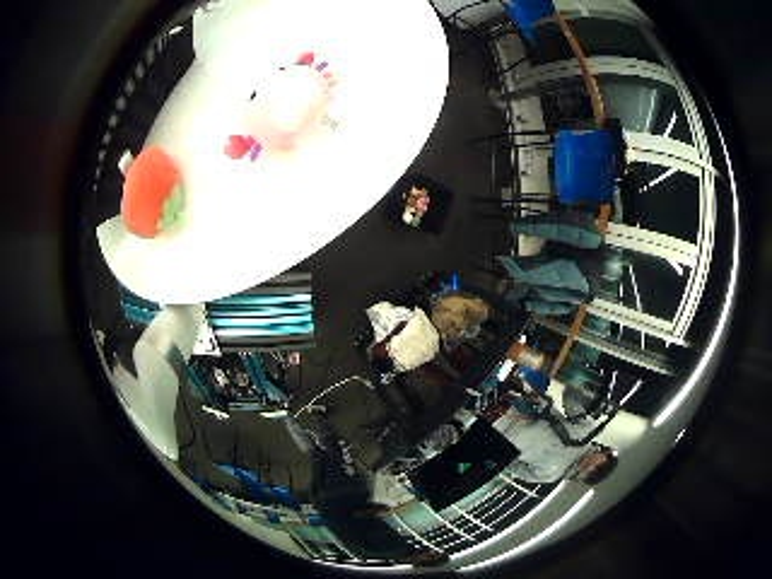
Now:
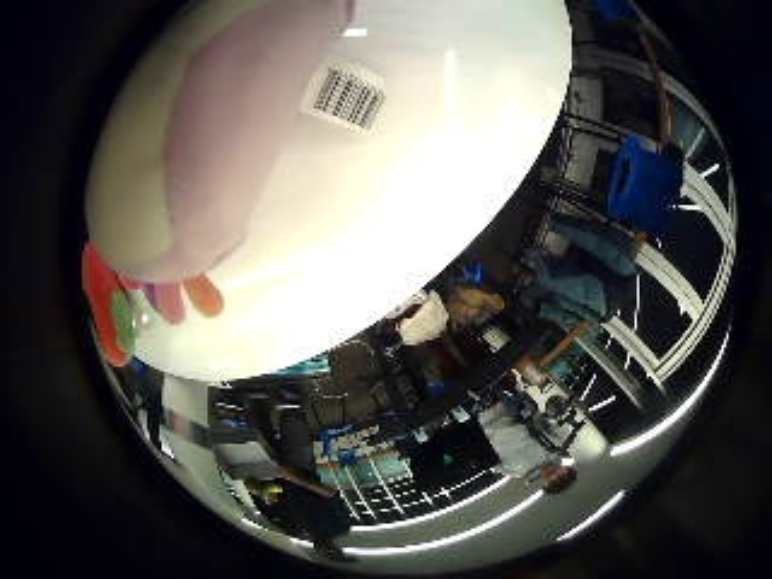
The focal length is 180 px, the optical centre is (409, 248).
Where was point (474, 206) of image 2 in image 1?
[386, 164]
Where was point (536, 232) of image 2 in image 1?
[507, 245]
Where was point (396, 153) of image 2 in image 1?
[345, 140]
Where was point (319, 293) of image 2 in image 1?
[311, 200]
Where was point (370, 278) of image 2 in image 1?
[336, 196]
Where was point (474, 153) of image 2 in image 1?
[379, 140]
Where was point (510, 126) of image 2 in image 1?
[398, 128]
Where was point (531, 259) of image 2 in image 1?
[504, 263]
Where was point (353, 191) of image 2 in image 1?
[329, 153]
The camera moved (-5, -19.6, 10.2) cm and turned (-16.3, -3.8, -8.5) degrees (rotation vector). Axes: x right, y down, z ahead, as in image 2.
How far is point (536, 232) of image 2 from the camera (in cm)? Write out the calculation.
Same point in image 1: (507, 245)
Lens distortion: too large to triangulate
Depth ≈ 164.2 cm
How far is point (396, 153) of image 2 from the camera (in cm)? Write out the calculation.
Same point in image 1: (345, 140)
Lens distortion: too large to triangulate
Depth ≈ 9.9 cm
